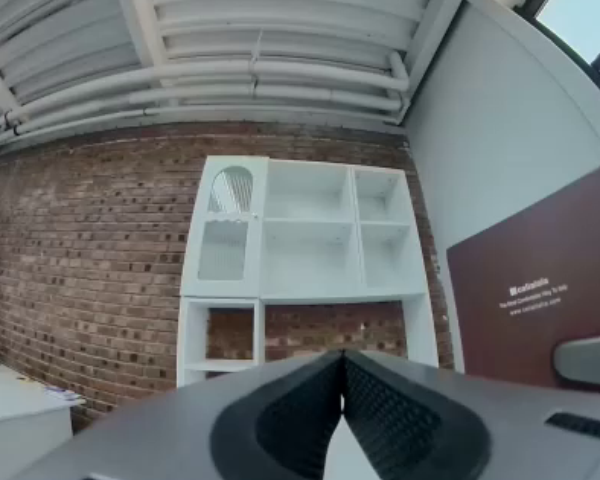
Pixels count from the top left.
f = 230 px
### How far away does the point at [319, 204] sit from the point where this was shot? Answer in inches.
Close to 48.8 in.

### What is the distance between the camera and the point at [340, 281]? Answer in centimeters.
Close to 112.7 cm.

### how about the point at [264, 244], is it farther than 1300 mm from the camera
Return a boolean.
false

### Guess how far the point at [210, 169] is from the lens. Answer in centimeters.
Estimated at 103.5 cm.

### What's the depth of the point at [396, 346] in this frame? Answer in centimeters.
106.3 cm or so.

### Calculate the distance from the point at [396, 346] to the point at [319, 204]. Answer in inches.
Approximately 34.0 in.

